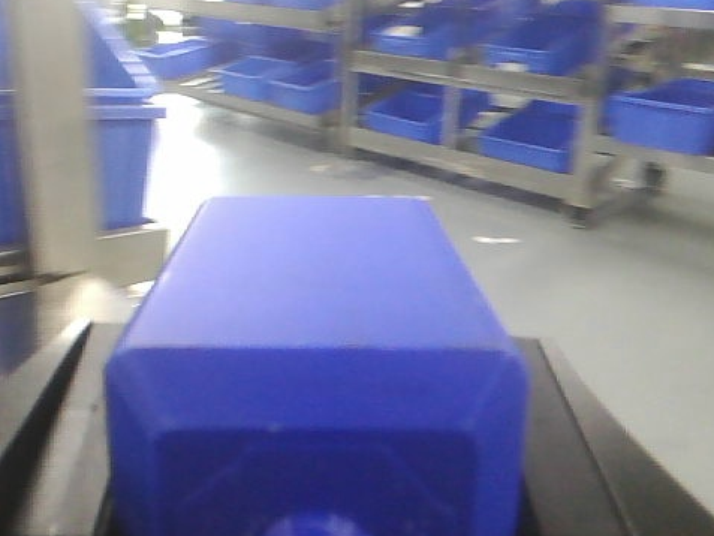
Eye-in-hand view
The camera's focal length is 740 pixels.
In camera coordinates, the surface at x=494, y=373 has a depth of 3.1 in.
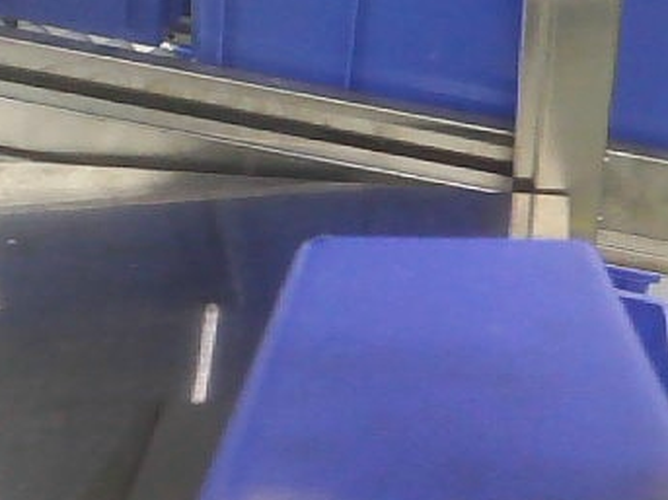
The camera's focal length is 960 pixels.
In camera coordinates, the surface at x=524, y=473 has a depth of 3.0 in.
